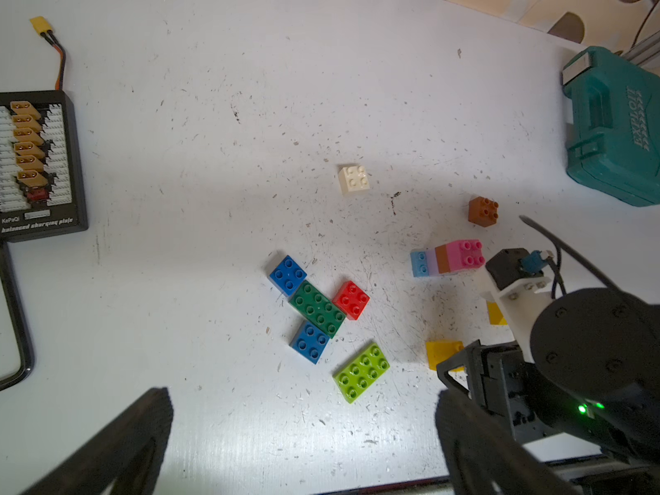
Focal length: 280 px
To get the black charging board at pixel (26, 219) more centred, should the arm rotate the camera a bit left?
A: yes B: no
A
If the two vertical halves of the frame changed places, would the black charging board at pixel (26, 219) be found to the left of the centre line?
A: no B: yes
A
